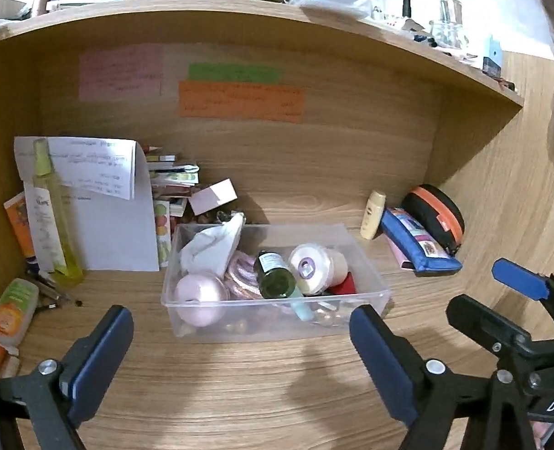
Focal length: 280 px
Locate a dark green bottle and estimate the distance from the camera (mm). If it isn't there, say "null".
<274, 275>, 296 millimetres

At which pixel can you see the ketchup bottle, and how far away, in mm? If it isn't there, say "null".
null

